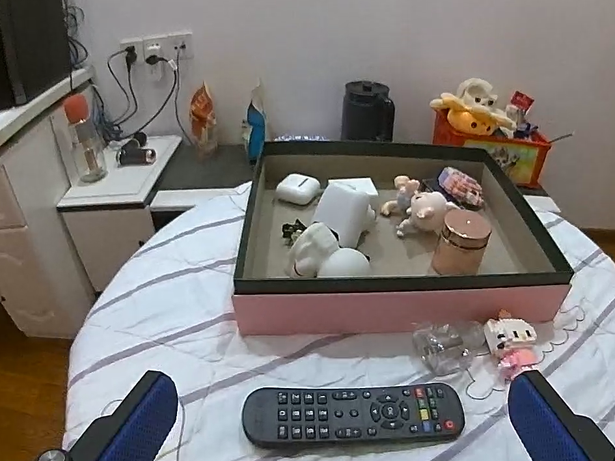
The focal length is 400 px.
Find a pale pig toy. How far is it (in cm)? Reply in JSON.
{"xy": [426, 210], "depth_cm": 37.3}
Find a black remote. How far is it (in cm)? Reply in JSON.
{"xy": [397, 413], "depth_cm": 25.2}
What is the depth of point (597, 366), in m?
0.29
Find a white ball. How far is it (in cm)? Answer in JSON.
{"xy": [343, 263], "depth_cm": 31.7}
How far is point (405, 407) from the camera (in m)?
0.26
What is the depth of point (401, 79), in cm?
115.1
